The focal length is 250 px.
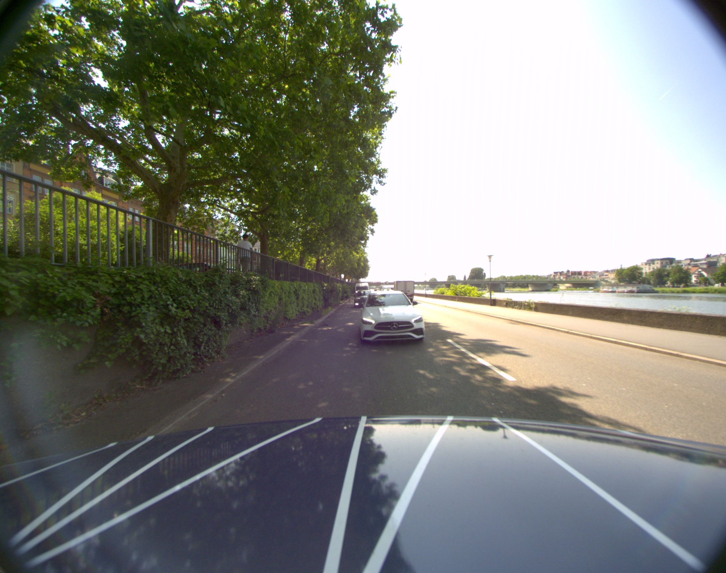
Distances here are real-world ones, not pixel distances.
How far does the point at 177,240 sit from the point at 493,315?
47.8 feet

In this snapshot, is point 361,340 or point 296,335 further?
point 296,335

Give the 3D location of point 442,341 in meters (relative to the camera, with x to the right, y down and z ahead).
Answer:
(2.37, 1.59, 7.78)

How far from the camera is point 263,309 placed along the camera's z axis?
772cm

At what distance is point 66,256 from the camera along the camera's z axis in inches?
123

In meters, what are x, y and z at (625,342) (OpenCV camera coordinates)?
(7.39, 1.52, 7.23)

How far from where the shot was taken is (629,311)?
32.3 feet

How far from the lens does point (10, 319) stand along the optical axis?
236 centimetres

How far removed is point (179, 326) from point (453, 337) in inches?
291

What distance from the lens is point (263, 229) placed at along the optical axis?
17.5 metres

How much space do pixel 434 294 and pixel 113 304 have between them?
35.6 m

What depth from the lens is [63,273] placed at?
122 inches

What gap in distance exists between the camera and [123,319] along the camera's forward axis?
3380 millimetres

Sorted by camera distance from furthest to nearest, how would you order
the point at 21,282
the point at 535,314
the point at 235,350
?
1. the point at 535,314
2. the point at 235,350
3. the point at 21,282

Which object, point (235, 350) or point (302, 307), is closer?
point (235, 350)

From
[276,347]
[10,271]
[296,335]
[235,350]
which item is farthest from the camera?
[296,335]

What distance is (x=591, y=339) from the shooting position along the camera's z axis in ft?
25.7

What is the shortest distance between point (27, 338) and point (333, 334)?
766cm

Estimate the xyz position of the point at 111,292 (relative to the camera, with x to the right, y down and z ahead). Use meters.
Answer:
(-3.24, 0.04, 3.26)

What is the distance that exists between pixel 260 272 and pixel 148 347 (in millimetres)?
5514

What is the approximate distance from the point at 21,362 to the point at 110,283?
1.22 metres

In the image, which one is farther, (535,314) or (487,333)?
(535,314)

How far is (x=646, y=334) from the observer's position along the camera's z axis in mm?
8321
